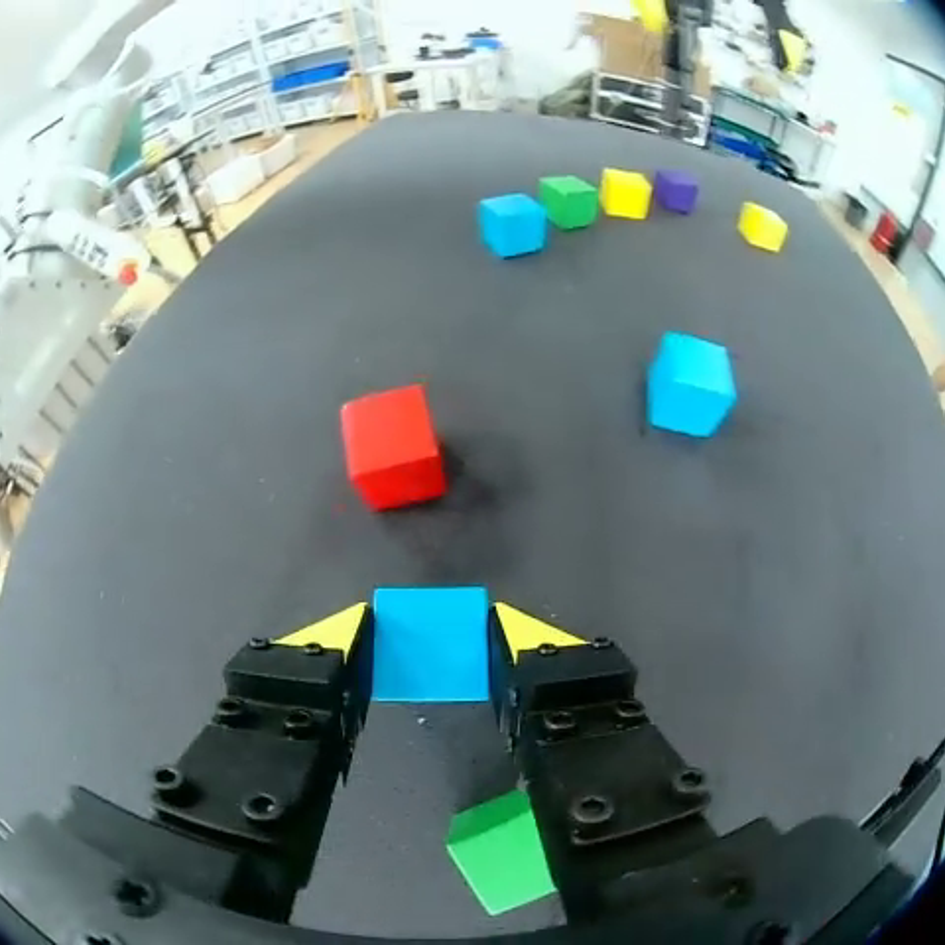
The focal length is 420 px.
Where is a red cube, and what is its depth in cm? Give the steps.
Position in the image: (390, 445)
Edge pixels: (345, 460), (438, 439)
Apparent span = √((438 - 345)² + (460 - 439)²) = 95 px
True span ≈ 3.1 cm
Depth = focal length × true span / apparent span = 420 × 3.1 / 95 = 13.7 cm
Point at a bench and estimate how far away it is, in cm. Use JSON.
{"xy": [790, 591], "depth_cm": 12.1}
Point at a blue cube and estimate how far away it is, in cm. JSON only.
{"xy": [428, 656], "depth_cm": 9.3}
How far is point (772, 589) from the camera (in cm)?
12.3
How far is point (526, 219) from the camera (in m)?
0.216
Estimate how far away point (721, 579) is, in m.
0.129
